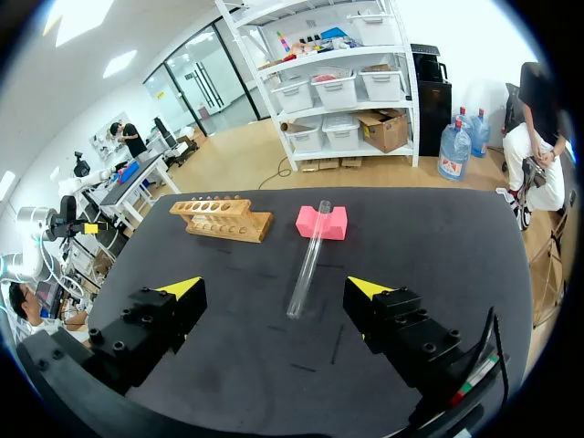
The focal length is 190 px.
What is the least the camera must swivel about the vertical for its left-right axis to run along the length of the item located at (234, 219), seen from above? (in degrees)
14 degrees

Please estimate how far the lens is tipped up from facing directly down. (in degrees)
44 degrees

